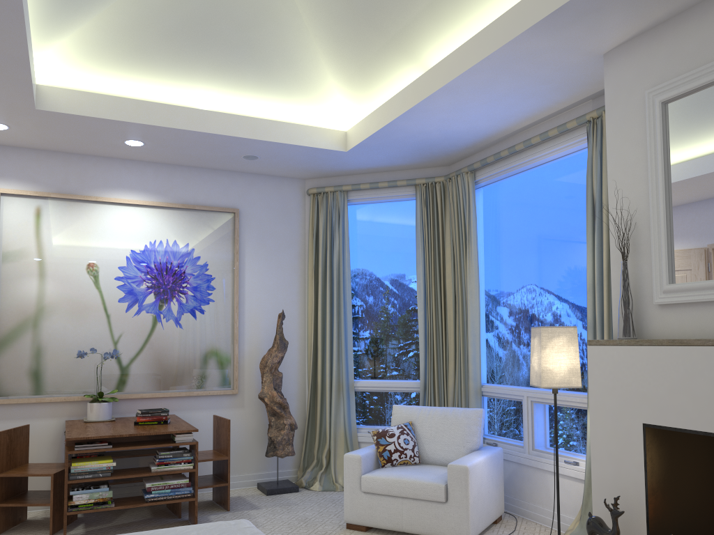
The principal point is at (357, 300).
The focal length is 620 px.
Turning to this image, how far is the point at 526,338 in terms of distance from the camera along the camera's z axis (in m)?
4.09

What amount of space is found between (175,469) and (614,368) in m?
2.57

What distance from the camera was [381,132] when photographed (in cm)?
405

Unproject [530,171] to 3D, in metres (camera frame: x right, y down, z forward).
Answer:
(1.15, -0.86, 4.10)

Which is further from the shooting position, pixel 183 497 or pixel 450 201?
pixel 450 201

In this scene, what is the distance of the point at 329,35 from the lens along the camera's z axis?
3804 mm

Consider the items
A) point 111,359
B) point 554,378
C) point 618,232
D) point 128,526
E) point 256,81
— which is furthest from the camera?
point 111,359

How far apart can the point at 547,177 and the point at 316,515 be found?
8.70ft

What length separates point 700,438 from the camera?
274 cm

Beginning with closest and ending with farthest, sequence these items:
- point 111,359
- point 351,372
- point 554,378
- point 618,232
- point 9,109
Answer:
point 618,232
point 554,378
point 9,109
point 111,359
point 351,372

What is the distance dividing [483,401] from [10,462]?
3.11m

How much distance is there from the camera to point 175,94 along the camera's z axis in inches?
158

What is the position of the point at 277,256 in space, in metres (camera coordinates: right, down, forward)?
(-0.65, -0.37, 5.05)

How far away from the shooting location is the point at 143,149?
14.3 ft

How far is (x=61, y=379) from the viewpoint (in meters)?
4.31

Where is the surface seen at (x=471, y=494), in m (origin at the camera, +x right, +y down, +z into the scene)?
(0.62, 1.07, 3.38)

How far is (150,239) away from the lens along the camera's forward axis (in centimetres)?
462

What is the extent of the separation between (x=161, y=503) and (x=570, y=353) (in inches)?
98.6

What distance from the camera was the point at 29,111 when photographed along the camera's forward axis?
363 cm

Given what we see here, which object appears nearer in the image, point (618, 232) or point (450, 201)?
point (618, 232)

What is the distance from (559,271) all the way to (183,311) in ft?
8.95

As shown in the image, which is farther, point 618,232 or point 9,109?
point 9,109

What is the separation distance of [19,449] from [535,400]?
3.28 m
